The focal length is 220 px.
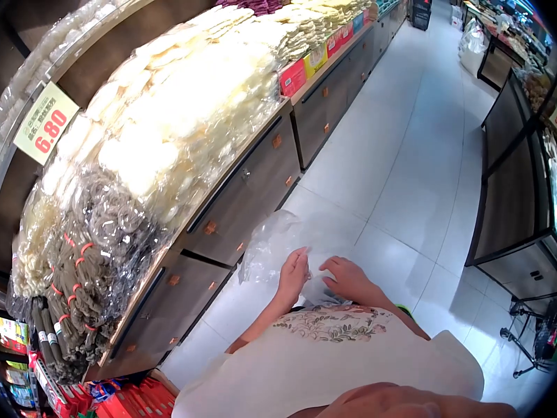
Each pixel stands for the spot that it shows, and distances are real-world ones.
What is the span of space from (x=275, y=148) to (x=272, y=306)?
30.76 inches

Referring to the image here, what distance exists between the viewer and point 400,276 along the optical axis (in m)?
1.172

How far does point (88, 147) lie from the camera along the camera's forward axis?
55.7 centimetres

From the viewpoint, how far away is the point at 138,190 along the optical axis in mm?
577

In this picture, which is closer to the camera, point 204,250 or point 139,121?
point 139,121

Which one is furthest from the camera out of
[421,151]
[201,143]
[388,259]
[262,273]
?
[421,151]

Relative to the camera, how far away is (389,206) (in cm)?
135.7

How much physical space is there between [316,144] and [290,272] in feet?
3.835

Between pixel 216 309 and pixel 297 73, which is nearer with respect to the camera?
pixel 297 73

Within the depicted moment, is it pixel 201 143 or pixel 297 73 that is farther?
pixel 297 73

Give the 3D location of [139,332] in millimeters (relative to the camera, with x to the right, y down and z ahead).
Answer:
(-641, 587, 730)

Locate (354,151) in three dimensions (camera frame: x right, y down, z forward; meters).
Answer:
(0.582, -0.433, 1.519)

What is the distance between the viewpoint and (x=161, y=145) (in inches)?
26.12

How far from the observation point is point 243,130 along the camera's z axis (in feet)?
2.587

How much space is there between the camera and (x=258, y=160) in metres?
0.924

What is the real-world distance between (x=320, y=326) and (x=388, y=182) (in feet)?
4.646

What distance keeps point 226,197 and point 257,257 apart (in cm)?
38.5

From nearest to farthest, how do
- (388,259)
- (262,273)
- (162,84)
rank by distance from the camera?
(262,273)
(162,84)
(388,259)

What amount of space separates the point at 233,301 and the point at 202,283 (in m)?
0.265

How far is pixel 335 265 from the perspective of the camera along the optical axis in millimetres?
435

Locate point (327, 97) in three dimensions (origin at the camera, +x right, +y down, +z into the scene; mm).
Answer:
(319, -699, 1206)

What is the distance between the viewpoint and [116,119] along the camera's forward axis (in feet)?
1.977

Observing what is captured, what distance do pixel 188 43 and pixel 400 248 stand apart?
1.668 meters
